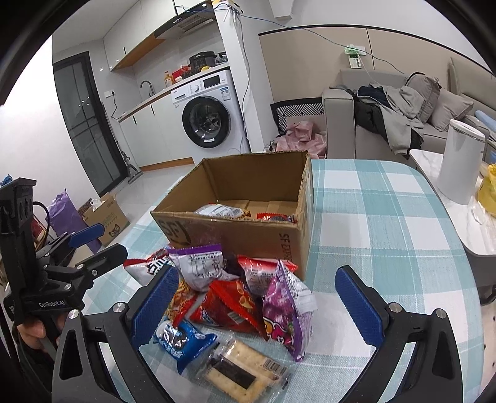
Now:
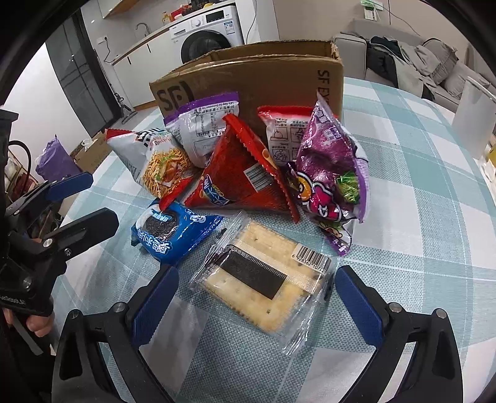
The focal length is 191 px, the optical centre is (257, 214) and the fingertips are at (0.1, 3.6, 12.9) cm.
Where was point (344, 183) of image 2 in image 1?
[291, 326]
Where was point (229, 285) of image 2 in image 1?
[221, 379]
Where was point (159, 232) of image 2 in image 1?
[174, 343]
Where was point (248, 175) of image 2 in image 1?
[230, 316]
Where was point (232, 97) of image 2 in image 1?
[217, 248]
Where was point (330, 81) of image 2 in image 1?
[290, 240]
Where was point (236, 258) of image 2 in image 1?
[225, 364]
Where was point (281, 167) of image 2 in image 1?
[257, 298]
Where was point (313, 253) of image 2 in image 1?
[274, 363]
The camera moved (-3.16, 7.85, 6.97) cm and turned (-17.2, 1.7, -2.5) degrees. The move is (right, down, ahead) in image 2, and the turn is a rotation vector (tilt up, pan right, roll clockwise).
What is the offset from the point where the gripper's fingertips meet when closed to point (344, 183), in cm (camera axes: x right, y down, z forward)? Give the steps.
In image 1: (291, 326)
Lens distortion: too large to triangulate
Depth ≈ 11.3 cm
Right of the camera ≈ 5.7 cm
Down from the camera ≈ -2.0 cm
From the fingertips = (right, down, depth) − fingertips = (5.7, -2.0, 11.3) − (0.1, 3.6, 12.9) = (5.6, -5.6, -1.6) cm
Between the fingers? no
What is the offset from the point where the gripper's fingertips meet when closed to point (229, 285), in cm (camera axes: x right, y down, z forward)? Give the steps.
In image 1: (221, 379)
Lens distortion: too large to triangulate
Depth ≈ 11.9 cm
Right of the camera ≈ -1.8 cm
Down from the camera ≈ 4.7 cm
From the fingertips = (right, down, depth) − fingertips = (-1.8, 4.7, 11.9) − (0.1, 3.6, 12.9) = (-1.9, 1.1, -1.0) cm
Between the fingers? yes
